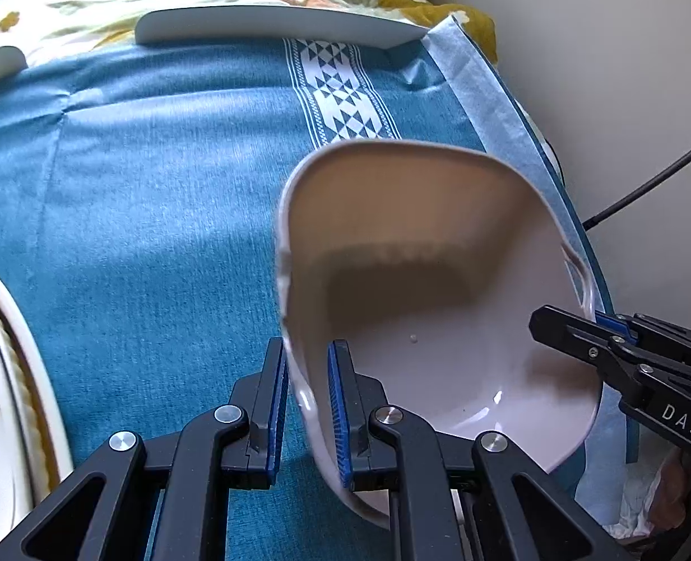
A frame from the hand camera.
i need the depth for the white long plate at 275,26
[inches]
9.2 in

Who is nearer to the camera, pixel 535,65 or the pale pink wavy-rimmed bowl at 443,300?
the pale pink wavy-rimmed bowl at 443,300

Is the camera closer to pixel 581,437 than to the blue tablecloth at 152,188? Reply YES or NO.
YES

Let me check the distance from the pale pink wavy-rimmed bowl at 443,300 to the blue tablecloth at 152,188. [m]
0.174 m

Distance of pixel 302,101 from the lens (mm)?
228 mm

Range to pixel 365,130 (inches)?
9.4 in

